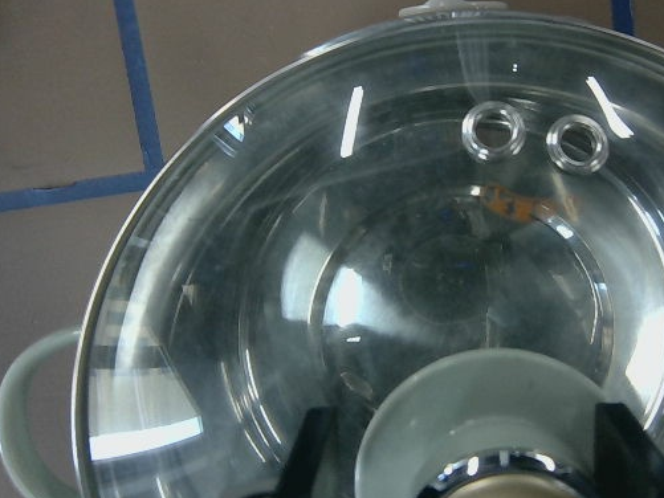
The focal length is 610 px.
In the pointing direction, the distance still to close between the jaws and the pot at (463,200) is 9.1 cm.
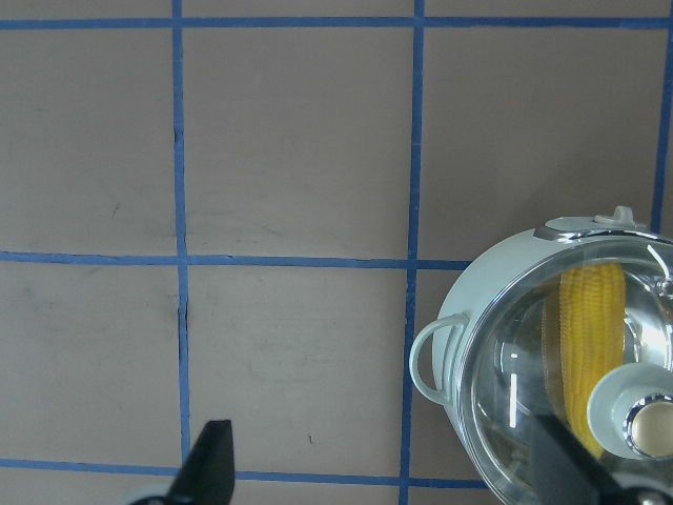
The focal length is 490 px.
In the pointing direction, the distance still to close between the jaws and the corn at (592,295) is 24.3 cm.
